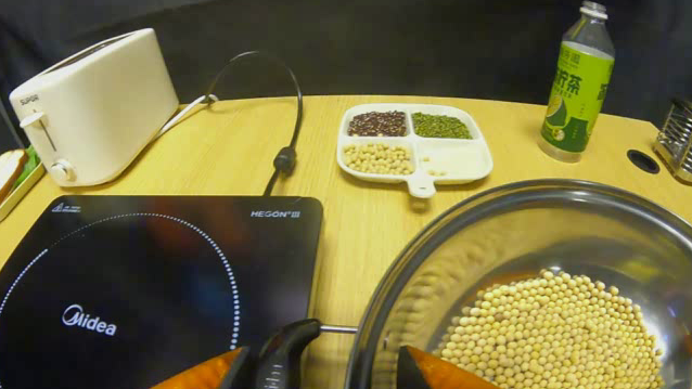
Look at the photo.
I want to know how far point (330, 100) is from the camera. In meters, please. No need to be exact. 0.48 m
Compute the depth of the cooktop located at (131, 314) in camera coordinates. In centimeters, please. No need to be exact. 16 cm
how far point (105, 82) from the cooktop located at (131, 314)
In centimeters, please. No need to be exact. 30 cm
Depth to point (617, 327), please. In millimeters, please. 162 mm
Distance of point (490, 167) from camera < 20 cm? no
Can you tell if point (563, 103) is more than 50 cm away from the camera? no
